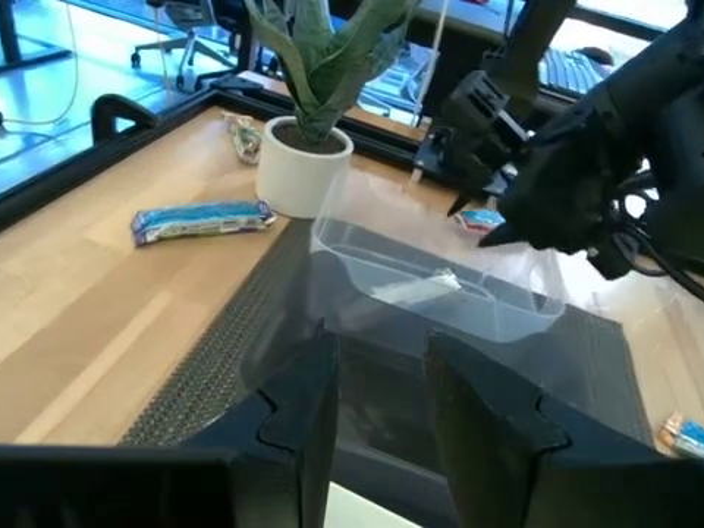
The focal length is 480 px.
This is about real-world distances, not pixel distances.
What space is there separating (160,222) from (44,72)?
111.08 inches

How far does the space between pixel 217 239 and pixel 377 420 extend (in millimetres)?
229

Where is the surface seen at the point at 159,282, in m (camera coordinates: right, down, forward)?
(-0.161, 0.015, 0.385)

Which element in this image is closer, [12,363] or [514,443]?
[514,443]

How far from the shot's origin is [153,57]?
3060 mm

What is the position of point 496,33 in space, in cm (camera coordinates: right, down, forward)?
(26.4, -42.5, 89.0)

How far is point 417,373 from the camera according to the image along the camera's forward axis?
0.378 meters

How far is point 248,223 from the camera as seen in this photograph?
0.463 metres

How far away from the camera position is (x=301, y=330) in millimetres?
386

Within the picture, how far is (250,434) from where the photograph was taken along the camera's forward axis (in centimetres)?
6.1

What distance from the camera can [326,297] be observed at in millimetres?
378

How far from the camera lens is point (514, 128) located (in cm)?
35.3

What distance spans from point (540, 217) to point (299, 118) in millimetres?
265

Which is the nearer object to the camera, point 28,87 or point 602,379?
point 602,379

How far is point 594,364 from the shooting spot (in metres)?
0.451

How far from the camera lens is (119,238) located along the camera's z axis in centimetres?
41.4

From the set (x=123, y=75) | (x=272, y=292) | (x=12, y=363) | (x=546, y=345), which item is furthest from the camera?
(x=123, y=75)

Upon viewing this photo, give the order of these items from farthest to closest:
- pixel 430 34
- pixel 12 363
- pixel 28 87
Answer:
pixel 28 87 → pixel 430 34 → pixel 12 363

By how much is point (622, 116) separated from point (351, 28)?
8.66 inches

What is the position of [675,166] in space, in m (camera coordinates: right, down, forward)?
(0.169, -0.051, 0.258)

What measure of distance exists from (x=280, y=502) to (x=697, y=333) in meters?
0.627

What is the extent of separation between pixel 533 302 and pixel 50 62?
315.1 cm

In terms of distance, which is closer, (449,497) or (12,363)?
(449,497)
